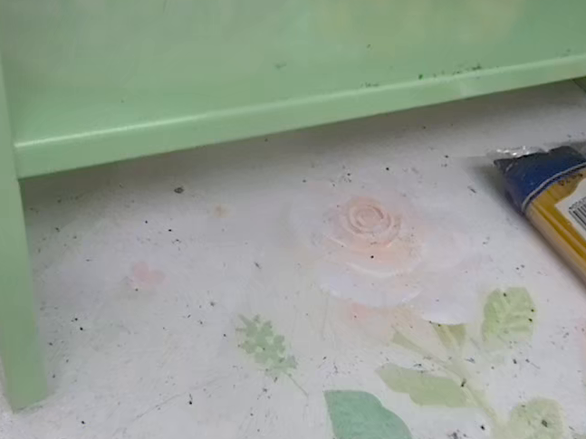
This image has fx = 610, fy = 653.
Q1. I want to know how far the point at (409, 290) is from the camera. (in metres) No need to be exact.
A1. 0.33 meters

Q2. When you look at this picture and think about how far things are from the camera, which would you say is nearer, the point at (377, 405) or the point at (312, 262)?
A2. The point at (377, 405)

Q3. The point at (262, 320) — depth in metres? No need to be exact.
A3. 0.29 meters

